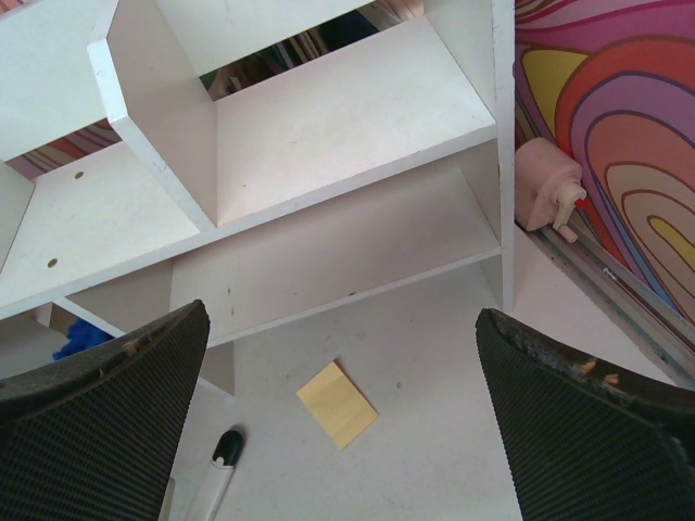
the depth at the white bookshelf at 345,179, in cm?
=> approx. 26.3 cm
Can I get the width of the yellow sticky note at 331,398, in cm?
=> approx. 5.2 cm
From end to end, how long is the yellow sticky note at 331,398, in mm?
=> approx. 76 mm
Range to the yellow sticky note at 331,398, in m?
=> approx. 0.447 m
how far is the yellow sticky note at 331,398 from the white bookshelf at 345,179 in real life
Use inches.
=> approx. 10.5 in
